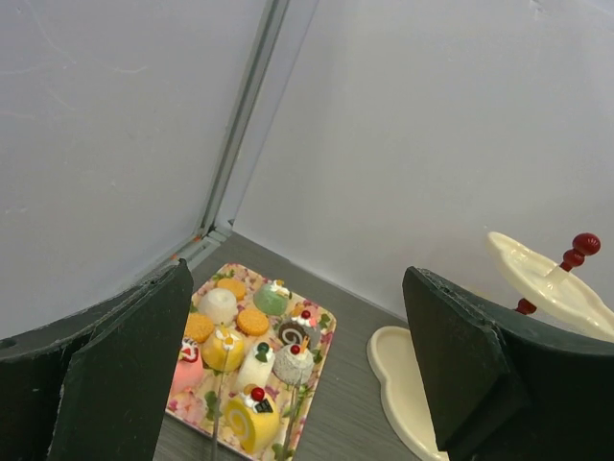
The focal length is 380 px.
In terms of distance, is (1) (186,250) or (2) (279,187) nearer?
(1) (186,250)

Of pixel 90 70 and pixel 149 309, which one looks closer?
pixel 149 309

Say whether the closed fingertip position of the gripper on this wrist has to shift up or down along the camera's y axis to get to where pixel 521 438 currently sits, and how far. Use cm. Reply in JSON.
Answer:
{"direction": "down", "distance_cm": 2.3}

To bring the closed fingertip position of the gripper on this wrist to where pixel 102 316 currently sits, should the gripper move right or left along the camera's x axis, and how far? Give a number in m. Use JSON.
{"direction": "left", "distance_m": 0.048}

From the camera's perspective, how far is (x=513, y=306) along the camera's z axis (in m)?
0.712

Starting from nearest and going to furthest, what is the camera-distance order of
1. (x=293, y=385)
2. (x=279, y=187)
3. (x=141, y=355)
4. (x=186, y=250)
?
(x=141, y=355) < (x=293, y=385) < (x=186, y=250) < (x=279, y=187)

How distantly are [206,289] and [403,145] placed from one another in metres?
0.410

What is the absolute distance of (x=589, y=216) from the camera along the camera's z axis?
627 millimetres

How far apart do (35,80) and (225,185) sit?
1.539 ft

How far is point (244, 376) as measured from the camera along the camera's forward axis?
438 millimetres

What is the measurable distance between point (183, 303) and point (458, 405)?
98mm

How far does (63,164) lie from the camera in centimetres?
35.5

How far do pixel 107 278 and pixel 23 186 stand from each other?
0.227 meters

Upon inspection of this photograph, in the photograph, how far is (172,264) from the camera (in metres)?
0.635

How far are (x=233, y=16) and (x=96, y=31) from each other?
249 mm

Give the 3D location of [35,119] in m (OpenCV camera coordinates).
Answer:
(-0.223, -0.093, 0.306)

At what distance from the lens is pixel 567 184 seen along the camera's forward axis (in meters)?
0.618

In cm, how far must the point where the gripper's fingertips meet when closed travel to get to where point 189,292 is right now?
4.4

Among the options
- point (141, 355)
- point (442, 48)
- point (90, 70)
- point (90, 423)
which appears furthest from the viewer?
point (442, 48)

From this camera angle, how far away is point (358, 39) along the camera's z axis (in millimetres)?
617

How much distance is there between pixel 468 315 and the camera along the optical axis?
3.77 inches

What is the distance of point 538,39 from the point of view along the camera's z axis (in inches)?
21.96

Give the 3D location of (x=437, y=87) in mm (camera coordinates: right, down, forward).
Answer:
(213, -237, 614)

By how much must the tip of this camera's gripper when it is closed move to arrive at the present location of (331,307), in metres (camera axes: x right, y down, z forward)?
(0.046, 0.118, 0.536)

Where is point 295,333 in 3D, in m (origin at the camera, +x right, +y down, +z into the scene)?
(-0.017, 0.145, 0.540)

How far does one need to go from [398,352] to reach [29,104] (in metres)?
0.593

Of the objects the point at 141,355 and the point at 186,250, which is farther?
the point at 186,250
